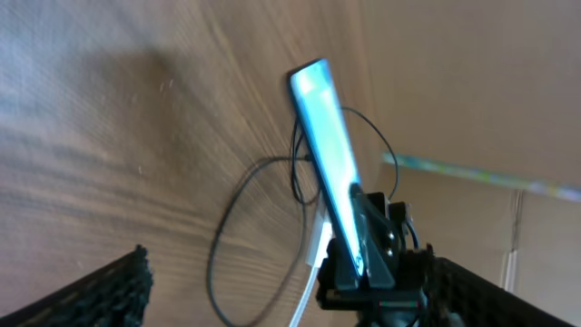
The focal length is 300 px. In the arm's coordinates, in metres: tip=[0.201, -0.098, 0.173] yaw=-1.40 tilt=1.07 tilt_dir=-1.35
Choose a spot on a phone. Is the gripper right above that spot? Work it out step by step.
Phone: pixel (311, 85)
Going straight down, the gripper lands at: (19, 155)
Offset right in the picture ≈ 0.104 m
Offset up in the picture ≈ 0.040 m
Picture right, in the arm's axes = (cos(yaw), sin(yaw)) = (cos(-1.40), sin(-1.40)) = (0.170, -0.985)
Picture up, in the arm's axes = (-sin(yaw), cos(yaw)) = (0.985, 0.170)
Move = offset right · picture right + offset up · picture up = 0.104 · (0.170, -0.985) + 0.040 · (0.985, 0.170) = (0.057, -0.096) m
Goal = tip + move = (0.201, -0.098) + (0.057, -0.096) = (0.258, -0.194) m
Distance to move = √(0.057² + (-0.096)²) = 0.112 m
Lined up (within 0.02 m)? 0.112 ≥ 0.02, so no
